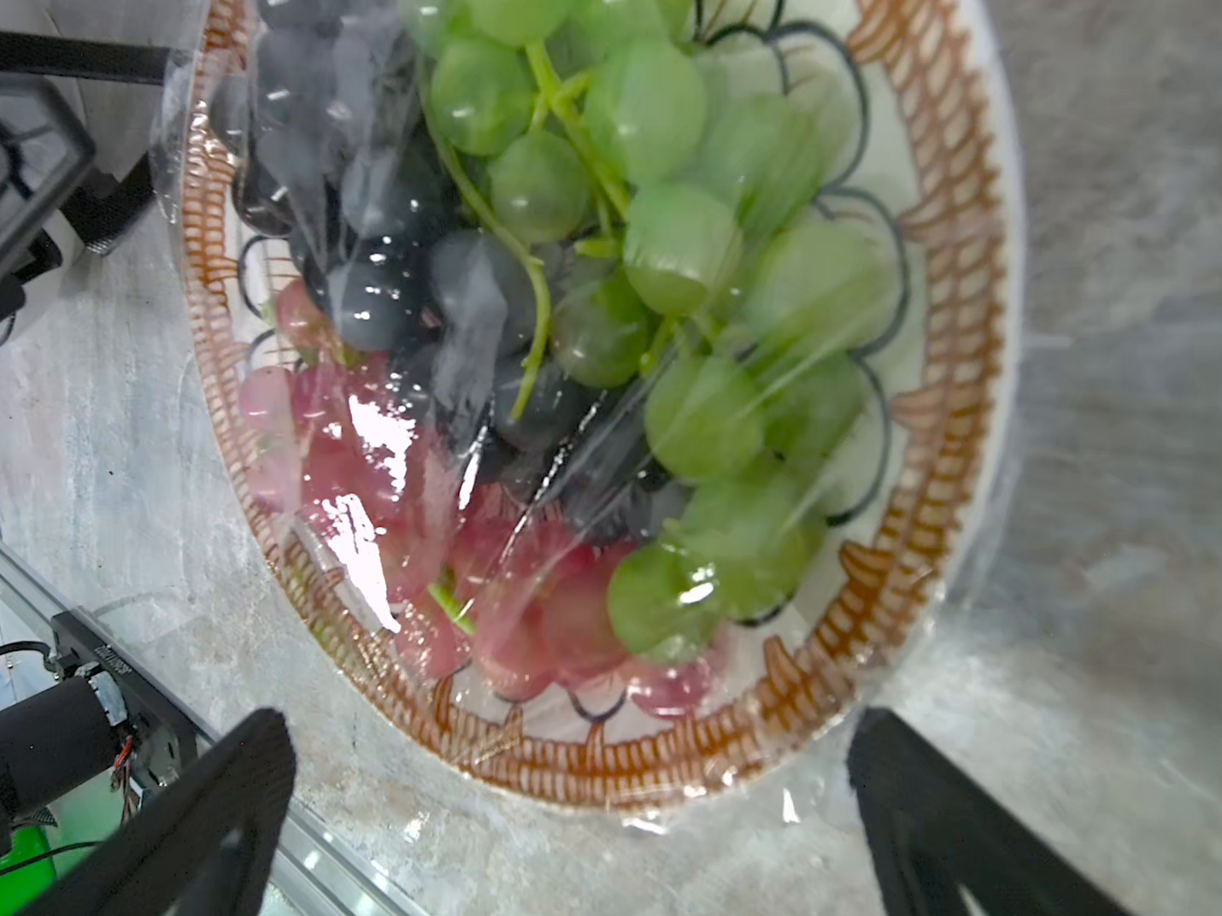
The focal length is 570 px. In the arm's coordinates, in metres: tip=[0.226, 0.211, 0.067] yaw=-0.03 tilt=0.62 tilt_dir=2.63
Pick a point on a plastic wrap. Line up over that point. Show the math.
Plastic wrap: pixel (597, 366)
Where the gripper would land: (712, 589)
Error right in the image: about -0.008 m
Error up in the image: about 0.056 m
Image right, in the arm's axes = (cos(yaw), sin(yaw)) = (cos(-0.03), sin(-0.03)) = (1.000, -0.030)
Image up, in the arm's axes = (-sin(yaw), cos(yaw)) = (0.030, 1.000)
Move = error right * image right + error up * image up = -0.008 * (1.000, -0.030) + 0.056 * (0.030, 1.000) = (-0.006, 0.056) m
Goal = tip + move = (0.226, 0.211) + (-0.006, 0.056) = (0.220, 0.267) m
Length of the move = sqrt((-0.006)^2 + 0.056^2) = 0.056 m
Lined up before moving (within 0.02 m)? 0.056 >= 0.02, so no
